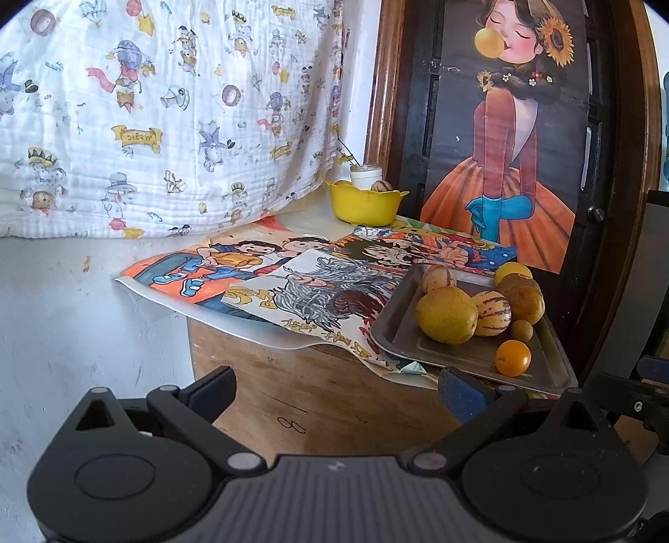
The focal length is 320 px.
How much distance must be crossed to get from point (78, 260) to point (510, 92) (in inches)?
50.05

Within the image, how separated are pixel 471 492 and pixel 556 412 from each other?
0.04 meters

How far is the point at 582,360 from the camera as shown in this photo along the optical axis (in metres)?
0.85

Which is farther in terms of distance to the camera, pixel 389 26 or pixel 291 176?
pixel 389 26

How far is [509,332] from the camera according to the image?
31.5 centimetres

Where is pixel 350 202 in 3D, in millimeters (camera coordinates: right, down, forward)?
(40, -168, 761)

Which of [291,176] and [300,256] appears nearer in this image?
[300,256]

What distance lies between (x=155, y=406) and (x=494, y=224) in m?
1.18

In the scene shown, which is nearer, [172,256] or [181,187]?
[181,187]

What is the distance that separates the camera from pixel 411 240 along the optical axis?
67.5 cm

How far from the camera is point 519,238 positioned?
102.5 cm

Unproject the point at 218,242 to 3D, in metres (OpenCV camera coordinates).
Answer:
(-0.194, -0.050, 0.506)

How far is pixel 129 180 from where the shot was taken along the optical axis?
302 millimetres

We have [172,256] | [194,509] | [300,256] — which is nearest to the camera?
[194,509]

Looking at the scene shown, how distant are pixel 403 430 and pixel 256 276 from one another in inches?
10.84

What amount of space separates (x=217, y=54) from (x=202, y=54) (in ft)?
0.09

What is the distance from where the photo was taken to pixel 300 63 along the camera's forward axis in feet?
1.71

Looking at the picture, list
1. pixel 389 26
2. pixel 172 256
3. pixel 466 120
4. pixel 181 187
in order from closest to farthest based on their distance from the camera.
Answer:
pixel 181 187 < pixel 172 256 < pixel 389 26 < pixel 466 120

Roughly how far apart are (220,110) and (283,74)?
176 millimetres

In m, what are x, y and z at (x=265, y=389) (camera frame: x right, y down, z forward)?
(-0.104, 0.177, 0.448)

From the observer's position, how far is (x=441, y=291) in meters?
0.29

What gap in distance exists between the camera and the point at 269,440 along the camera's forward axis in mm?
485

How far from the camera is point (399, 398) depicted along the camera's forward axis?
355mm
